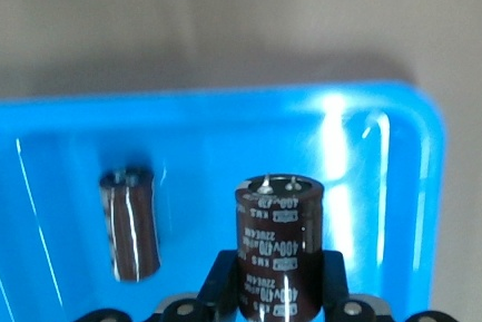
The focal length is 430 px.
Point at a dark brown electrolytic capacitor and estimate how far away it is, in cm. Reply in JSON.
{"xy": [278, 207], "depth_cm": 13.0}
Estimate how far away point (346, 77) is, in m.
0.249
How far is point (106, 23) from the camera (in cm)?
22.6
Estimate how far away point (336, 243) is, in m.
0.285
